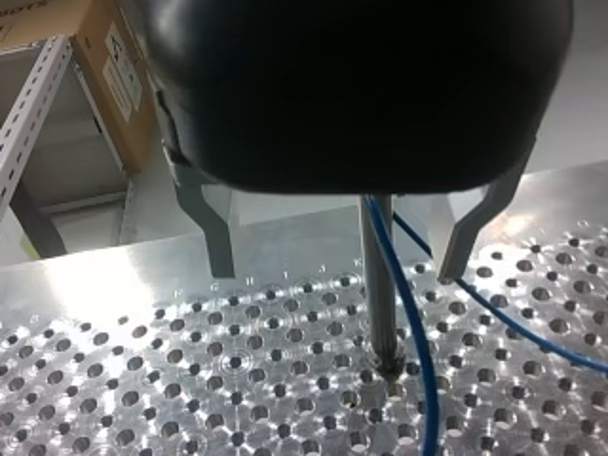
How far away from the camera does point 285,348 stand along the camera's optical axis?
0.276m

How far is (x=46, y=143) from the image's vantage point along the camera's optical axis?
4.778 feet

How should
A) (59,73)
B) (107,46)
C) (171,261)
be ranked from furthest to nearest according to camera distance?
(107,46) → (59,73) → (171,261)

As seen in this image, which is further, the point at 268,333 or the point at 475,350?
the point at 268,333

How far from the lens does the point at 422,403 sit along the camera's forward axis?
0.800 feet

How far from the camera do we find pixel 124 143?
150.3 cm

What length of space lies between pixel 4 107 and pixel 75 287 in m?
1.222

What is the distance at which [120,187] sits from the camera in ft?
5.157

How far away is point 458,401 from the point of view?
24.3 centimetres

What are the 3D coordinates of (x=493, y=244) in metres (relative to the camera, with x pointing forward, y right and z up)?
(0.310, 0.100, -0.009)

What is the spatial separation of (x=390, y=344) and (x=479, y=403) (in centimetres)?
4.3

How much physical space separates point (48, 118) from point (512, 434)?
1418 millimetres

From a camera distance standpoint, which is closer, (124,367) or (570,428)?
(570,428)

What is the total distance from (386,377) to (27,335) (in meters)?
0.192

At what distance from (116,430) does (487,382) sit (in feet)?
0.540

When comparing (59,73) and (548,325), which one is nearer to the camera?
(548,325)

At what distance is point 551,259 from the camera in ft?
0.969

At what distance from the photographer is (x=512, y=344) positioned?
261 mm

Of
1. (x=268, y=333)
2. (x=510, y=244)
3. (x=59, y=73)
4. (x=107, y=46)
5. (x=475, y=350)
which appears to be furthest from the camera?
(x=107, y=46)

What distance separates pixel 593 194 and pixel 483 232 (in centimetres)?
6.8

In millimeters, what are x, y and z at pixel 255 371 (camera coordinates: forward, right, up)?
(269, -23, -68)

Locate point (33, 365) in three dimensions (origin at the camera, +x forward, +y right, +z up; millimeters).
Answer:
(290, -138, -70)

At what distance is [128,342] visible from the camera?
29.2 cm
